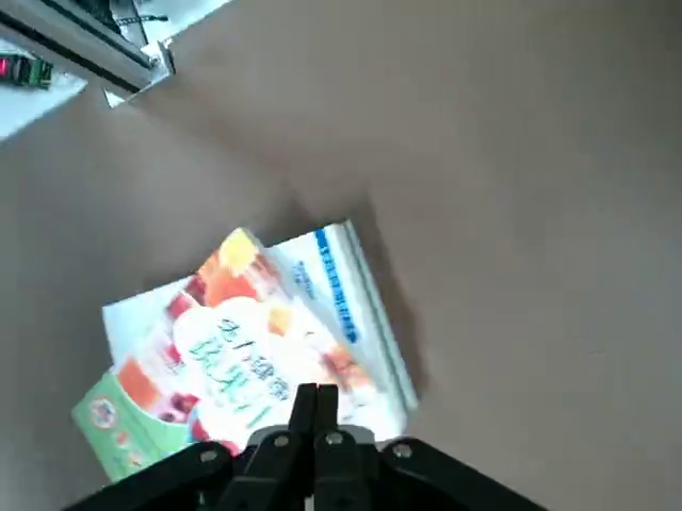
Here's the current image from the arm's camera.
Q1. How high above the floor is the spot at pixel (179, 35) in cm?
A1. Its height is 0.0 centimeters.

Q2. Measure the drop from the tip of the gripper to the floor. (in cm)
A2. I'd estimate 20.7 centimeters.

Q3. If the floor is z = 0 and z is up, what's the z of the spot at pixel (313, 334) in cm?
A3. Its height is 5.1 centimeters.

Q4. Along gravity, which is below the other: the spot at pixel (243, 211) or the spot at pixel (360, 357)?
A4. The spot at pixel (243, 211) is lower.

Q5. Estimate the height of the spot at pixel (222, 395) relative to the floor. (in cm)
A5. Its height is 5.0 centimeters.

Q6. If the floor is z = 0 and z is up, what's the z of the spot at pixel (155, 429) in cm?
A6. It's 5.0 centimeters up.

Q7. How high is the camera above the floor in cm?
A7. It's 35.6 centimeters up.

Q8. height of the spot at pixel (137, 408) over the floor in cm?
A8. It's 5.1 centimeters up.

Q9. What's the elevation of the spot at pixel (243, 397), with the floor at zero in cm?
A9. Its height is 5.0 centimeters.

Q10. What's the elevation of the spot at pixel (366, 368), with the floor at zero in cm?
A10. It's 4.8 centimeters up.

